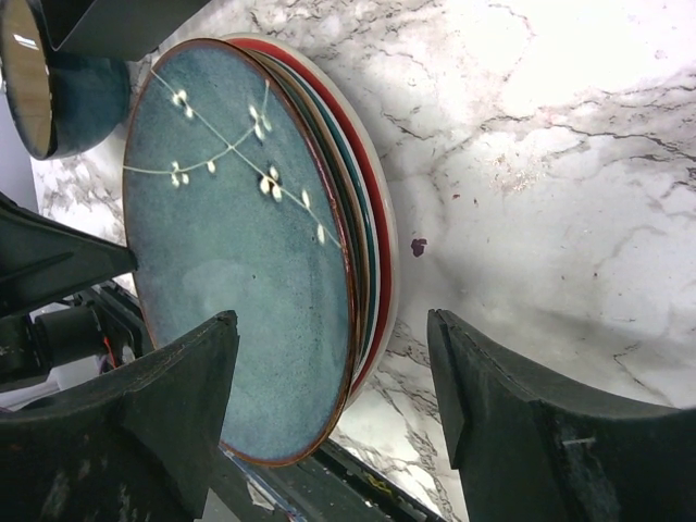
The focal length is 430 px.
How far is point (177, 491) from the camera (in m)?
0.10
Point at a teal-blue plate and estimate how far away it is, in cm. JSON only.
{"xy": [235, 227], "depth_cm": 22.9}
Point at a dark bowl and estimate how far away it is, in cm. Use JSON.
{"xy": [66, 98], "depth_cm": 30.4}
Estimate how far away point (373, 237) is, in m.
0.17
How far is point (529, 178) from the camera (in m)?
0.16
